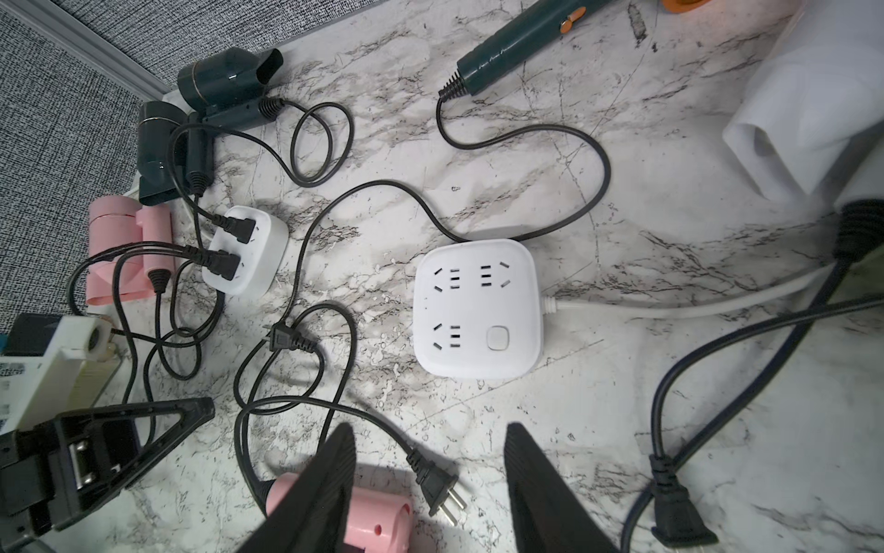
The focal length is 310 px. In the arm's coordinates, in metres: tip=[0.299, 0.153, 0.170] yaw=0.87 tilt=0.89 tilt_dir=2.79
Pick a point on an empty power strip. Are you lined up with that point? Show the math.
Empty power strip: at (479, 309)
Spot straight below the gripper: (514, 413)
Offset right in the picture ≈ -0.015 m
Offset up in the picture ≈ 0.069 m
Picture right, in the arm's axes = (cos(yaw), sin(yaw)) = (cos(0.87), sin(0.87)) = (0.645, 0.764)
Picture up, in the arm's axes = (-sin(yaw), cos(yaw)) = (-0.764, 0.645)
Move = offset right × picture right + offset up × picture up = -0.015 × (0.645, 0.764) + 0.069 × (-0.764, 0.645) = (-0.062, 0.033) m
Goal = tip + move = (0.299, 0.153) + (-0.062, 0.033) = (0.237, 0.186) m
Length of the move = √((-0.062)² + 0.033²) = 0.070 m
Lined up (within 0.02 m)? 0.070 ≥ 0.02, so no
